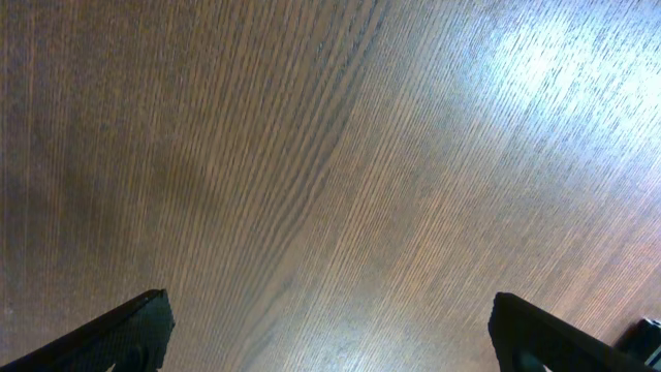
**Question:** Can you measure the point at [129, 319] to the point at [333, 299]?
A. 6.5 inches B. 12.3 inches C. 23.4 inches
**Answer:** A.

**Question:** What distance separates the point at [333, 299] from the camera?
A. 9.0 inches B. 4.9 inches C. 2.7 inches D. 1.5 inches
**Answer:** A.

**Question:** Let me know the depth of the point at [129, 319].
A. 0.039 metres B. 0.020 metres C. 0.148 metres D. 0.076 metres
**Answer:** D.

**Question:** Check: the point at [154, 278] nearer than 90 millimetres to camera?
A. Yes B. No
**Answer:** B.

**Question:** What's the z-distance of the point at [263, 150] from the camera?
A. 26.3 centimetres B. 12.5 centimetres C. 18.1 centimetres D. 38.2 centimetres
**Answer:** C.

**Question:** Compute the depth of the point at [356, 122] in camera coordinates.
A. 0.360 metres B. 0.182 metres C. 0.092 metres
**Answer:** B.

